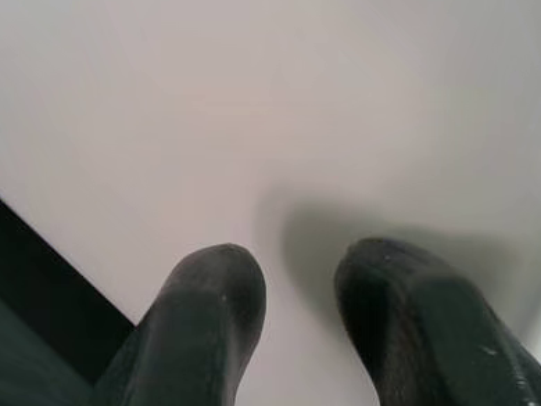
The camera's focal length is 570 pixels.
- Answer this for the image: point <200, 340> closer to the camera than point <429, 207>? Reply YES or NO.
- YES
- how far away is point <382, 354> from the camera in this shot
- 7.9 cm
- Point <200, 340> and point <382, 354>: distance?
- 2.8 cm
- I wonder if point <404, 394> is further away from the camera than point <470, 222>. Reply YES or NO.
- NO
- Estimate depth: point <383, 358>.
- 7.9 cm
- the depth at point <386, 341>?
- 7.6 cm
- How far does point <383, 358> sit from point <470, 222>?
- 2.9 cm
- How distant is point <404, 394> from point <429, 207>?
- 3.6 cm
